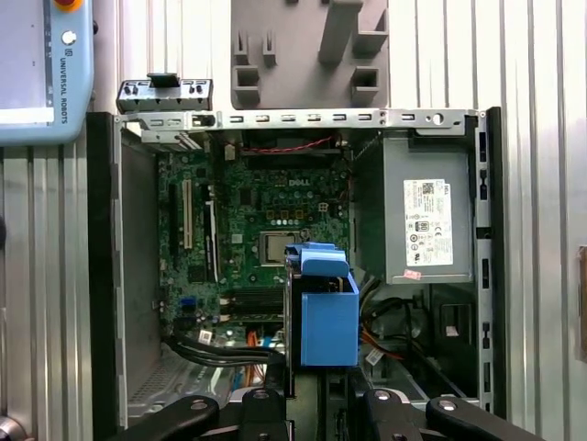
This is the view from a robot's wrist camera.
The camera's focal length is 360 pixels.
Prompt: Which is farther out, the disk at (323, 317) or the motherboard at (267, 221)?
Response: That's the motherboard.

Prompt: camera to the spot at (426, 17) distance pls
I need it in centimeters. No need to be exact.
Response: 49 centimeters.

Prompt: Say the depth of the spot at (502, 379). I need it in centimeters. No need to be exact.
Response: That's 31 centimeters.

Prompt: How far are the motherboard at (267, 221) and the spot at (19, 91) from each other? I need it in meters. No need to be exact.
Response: roughly 0.35 meters

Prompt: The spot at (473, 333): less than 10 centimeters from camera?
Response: no

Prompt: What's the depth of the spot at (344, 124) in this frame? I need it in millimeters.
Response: Maybe 310 millimeters.

